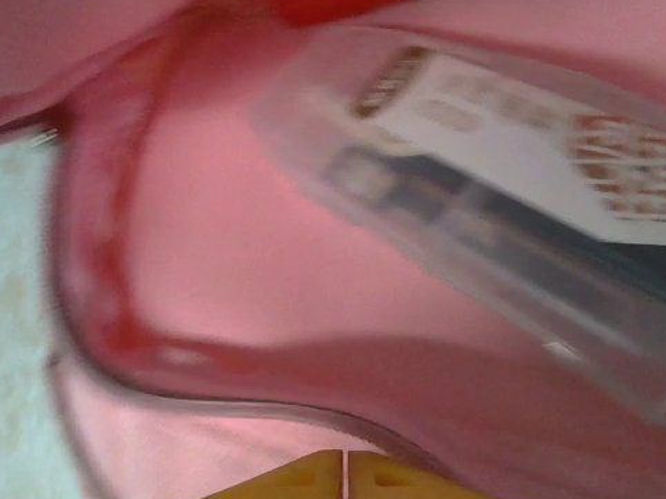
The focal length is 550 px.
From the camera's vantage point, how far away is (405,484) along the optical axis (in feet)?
0.25

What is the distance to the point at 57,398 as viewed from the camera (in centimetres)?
28.9

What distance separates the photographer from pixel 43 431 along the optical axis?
0.29 meters

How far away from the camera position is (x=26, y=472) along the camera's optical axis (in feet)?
0.94

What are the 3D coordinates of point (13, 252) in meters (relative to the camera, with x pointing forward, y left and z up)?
(0.341, 0.200, -0.002)

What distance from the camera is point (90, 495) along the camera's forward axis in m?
0.26

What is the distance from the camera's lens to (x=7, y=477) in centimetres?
29.1

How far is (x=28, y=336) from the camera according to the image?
31.3 centimetres

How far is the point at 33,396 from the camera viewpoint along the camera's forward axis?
0.978 feet

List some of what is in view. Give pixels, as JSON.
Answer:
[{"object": "bag", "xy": [246, 212]}, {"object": "clear plastic case", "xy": [522, 212]}]
